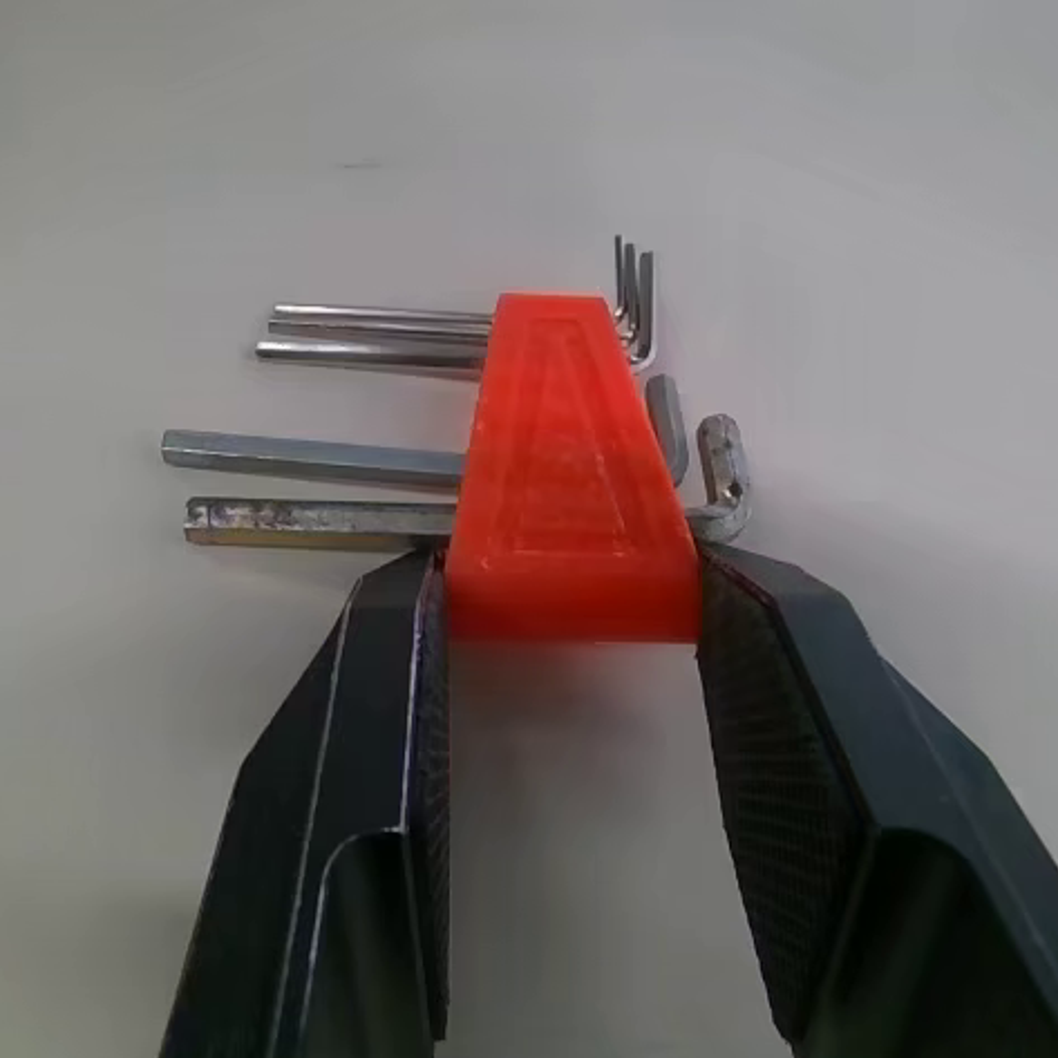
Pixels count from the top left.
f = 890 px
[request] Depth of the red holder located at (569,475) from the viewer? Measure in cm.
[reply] 9.7cm.
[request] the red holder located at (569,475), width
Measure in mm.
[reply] 22mm.
